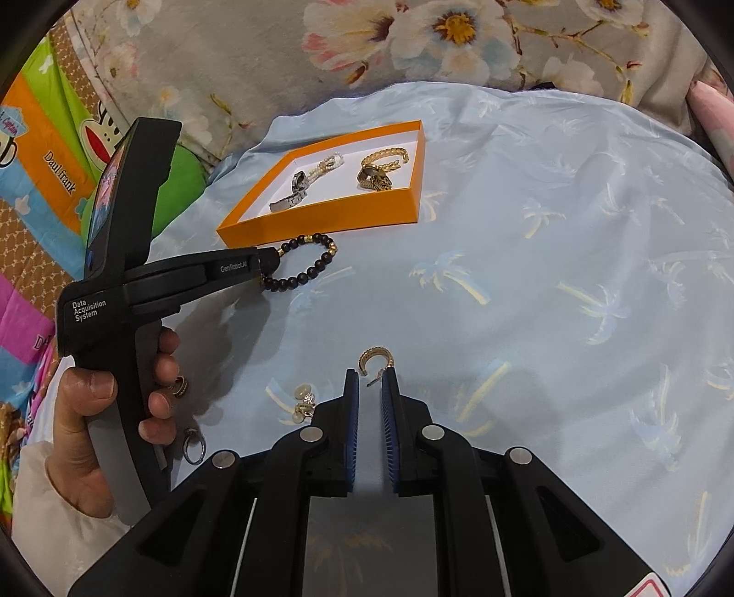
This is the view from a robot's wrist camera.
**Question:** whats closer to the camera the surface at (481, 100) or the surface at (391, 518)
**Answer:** the surface at (391, 518)

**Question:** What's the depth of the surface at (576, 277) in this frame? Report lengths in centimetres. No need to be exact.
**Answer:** 14 cm

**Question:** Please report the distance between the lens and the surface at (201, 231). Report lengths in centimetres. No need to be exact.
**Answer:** 36 cm

